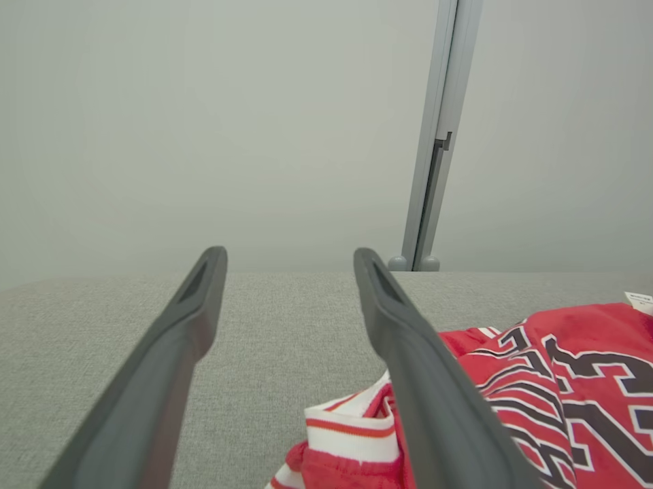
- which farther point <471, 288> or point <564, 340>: Point <471, 288>.
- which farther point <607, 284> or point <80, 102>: Point <80, 102>.
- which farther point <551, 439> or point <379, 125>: Point <379, 125>.
